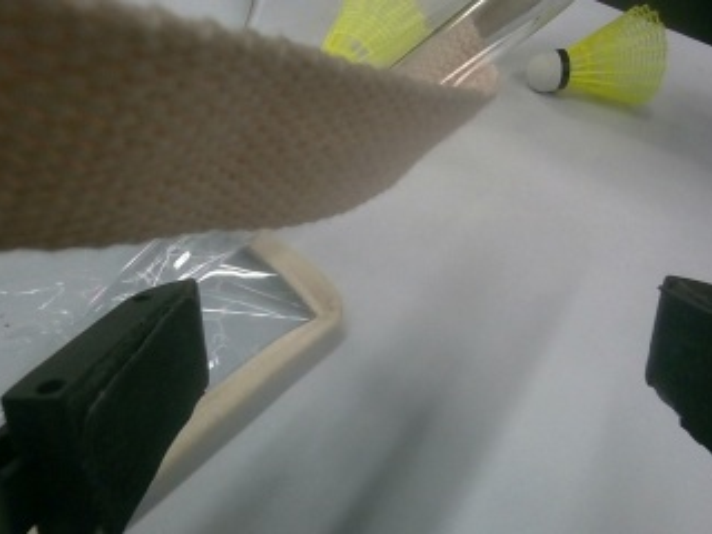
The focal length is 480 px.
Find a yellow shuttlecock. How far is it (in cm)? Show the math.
Position in the image: (612, 65)
Opposite edges: (587, 37), (619, 101)
Size in the image = sqrt((619 - 587)^2 + (101 - 37)^2) = 72 px
Physical size ≈ 4.8 cm
Depth = focal length * physical size / size in the image = 480 * 4.8 / 72 = 32.0 cm
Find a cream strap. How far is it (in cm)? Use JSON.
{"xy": [116, 123], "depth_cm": 3.4}
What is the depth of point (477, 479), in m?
0.145
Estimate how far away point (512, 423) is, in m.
0.160
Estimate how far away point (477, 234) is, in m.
0.220
